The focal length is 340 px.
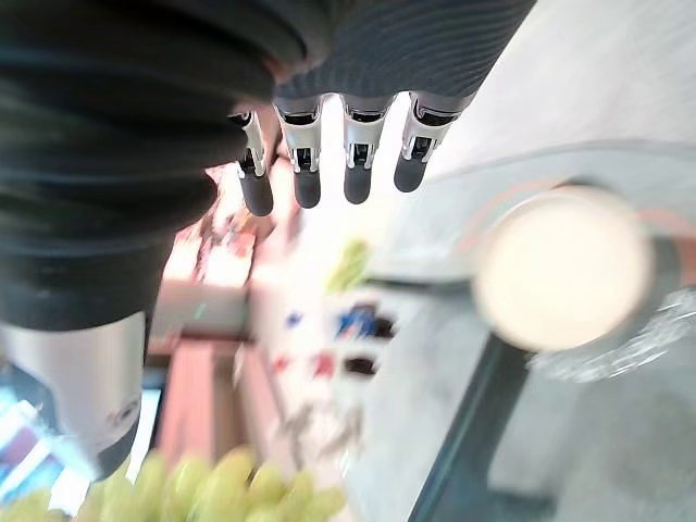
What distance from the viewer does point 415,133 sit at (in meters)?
0.157

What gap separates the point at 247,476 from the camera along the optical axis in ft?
0.657

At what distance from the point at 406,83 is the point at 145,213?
0.279ft

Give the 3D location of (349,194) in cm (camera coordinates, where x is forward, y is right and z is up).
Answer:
(21.7, 1.0, 5.4)

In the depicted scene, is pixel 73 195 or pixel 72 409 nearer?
pixel 73 195

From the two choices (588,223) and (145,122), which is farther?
(588,223)

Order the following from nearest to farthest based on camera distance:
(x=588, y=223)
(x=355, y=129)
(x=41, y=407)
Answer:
(x=41, y=407) < (x=355, y=129) < (x=588, y=223)

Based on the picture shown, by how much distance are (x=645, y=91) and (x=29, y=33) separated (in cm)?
101.8

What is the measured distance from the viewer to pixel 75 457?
0.222 feet

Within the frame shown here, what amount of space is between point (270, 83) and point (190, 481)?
0.203 m

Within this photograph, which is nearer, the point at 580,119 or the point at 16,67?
the point at 16,67

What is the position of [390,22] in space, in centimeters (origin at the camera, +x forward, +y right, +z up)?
(7.0, 1.2, 5.2)

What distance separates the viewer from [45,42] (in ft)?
0.111

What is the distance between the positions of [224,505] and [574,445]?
47.8 centimetres

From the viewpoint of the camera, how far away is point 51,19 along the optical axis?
0.131 ft

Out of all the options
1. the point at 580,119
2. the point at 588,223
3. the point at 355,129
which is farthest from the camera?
the point at 580,119

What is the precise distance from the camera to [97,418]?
0.067m

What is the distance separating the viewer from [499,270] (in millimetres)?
481

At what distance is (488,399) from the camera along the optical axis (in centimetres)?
53.0

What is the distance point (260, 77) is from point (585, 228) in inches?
18.29

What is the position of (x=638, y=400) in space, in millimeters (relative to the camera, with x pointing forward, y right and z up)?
(399, 352, -139)

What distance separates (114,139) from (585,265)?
476 millimetres

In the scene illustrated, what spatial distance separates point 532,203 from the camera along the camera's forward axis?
1.542 ft
